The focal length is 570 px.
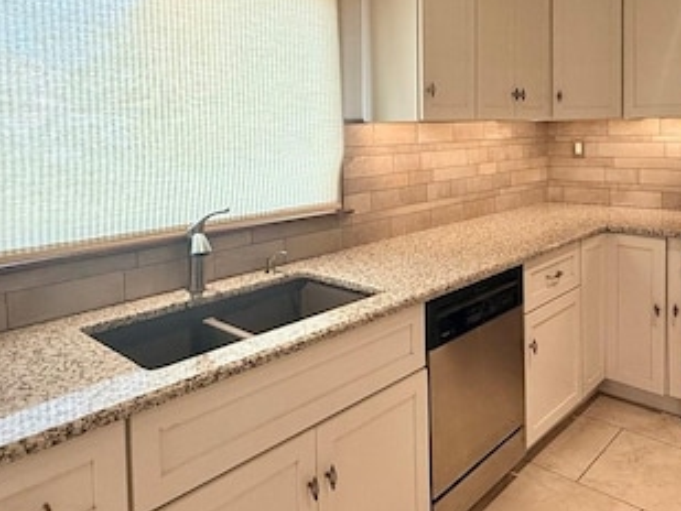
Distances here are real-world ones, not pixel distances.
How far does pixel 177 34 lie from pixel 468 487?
187cm

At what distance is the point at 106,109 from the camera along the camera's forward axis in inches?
66.4

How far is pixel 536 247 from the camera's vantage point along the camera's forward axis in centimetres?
234

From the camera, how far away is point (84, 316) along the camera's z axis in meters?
1.76

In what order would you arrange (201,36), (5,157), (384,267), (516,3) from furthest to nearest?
(516,3)
(384,267)
(201,36)
(5,157)

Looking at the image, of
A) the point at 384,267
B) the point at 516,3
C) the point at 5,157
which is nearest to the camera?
the point at 5,157

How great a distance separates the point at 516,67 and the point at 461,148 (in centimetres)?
51

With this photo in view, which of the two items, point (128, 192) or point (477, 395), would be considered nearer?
point (128, 192)

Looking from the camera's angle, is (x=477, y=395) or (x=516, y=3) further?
(x=516, y=3)

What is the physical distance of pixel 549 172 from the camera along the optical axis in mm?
3584

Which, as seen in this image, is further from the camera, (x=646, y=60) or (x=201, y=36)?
(x=646, y=60)

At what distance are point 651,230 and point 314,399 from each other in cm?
194

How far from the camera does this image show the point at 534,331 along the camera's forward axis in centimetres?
241

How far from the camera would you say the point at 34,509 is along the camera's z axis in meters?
1.17

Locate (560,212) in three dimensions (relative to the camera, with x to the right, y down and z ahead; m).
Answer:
(1.28, -0.26, 3.18)

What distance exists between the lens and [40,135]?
1.59 m

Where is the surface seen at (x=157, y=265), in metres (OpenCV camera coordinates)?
(-0.57, 0.01, 1.91)

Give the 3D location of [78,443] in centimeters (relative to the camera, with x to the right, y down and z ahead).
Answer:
(-48, 33, 120)

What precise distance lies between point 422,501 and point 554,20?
8.02ft

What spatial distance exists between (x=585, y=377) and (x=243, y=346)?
6.54 feet

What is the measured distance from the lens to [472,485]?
87.6 inches

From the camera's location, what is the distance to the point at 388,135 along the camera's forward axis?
2.55 metres

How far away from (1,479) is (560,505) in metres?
1.95
